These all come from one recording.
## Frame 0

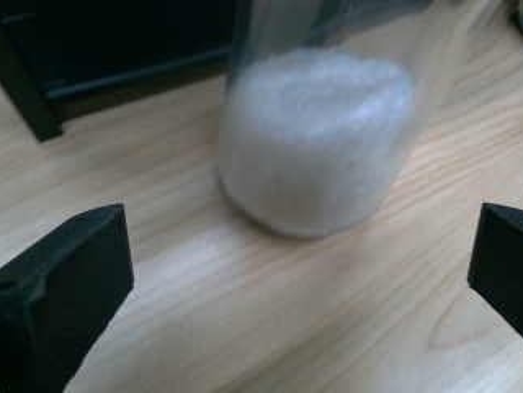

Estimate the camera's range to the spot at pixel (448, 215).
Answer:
Around 168 mm.
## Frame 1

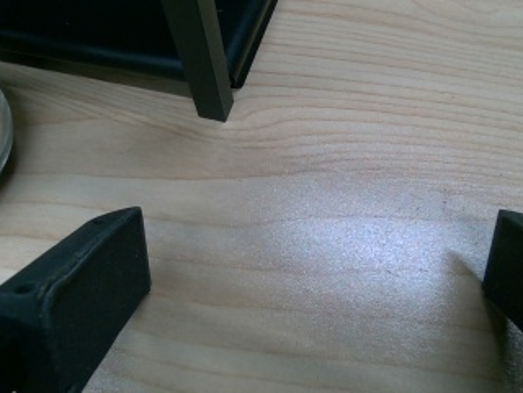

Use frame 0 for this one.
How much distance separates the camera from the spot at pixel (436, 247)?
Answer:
158 mm, roughly.
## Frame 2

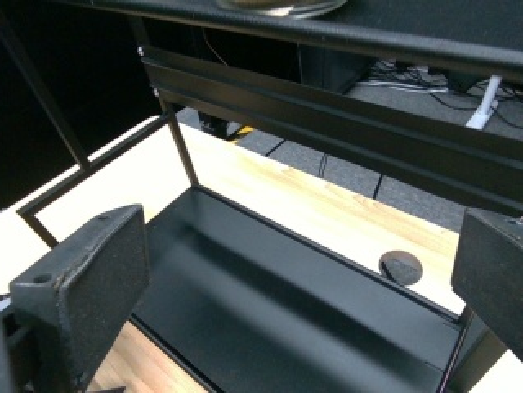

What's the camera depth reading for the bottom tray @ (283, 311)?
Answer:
About 367 mm.
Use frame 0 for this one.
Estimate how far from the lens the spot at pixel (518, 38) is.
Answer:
Approximately 257 mm.
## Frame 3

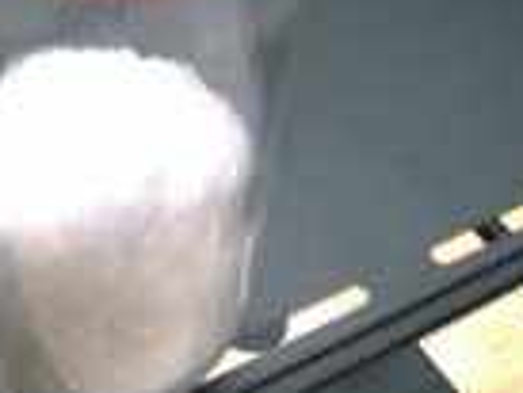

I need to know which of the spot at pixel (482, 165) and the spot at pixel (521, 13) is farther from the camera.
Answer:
the spot at pixel (521, 13)
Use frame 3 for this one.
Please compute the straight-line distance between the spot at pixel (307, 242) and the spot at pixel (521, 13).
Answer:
It comes to 121 mm.
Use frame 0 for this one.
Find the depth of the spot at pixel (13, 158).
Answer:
155 mm from the camera.
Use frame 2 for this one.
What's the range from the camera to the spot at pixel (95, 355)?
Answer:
72 mm or so.
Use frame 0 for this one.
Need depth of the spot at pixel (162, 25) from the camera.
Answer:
Estimated at 170 mm.
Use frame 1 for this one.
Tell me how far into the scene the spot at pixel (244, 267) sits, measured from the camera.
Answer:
That's 100 mm.
